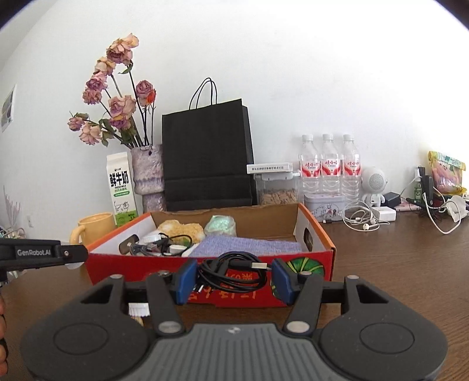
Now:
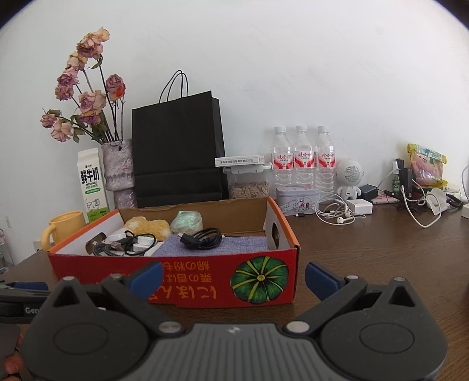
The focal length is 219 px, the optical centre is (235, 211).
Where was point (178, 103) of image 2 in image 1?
[207, 110]
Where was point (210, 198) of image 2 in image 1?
[240, 204]
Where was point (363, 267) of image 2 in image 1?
[389, 270]
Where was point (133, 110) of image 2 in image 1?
[163, 116]
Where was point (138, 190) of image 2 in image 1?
[168, 194]
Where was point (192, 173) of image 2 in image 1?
[223, 178]
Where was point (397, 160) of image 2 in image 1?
[419, 168]
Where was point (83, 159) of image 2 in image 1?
[112, 163]
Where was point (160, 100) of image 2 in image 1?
[190, 107]
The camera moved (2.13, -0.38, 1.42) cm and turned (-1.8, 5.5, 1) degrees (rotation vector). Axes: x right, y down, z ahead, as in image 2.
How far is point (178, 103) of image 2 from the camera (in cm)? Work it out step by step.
In image 1: (207, 110)
Lens distortion: too large to triangulate
Depth by eye ≈ 51.6 cm
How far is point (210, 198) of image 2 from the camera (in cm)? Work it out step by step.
In image 1: (240, 204)
Lens distortion: small
With the camera's turn undone = (240, 204) rotated by (1.8, -5.5, -1) degrees = (219, 197)
Parallax in x = 219 - 210 = 9 px, too small to triangulate
Depth by eye ≈ 56.0 cm
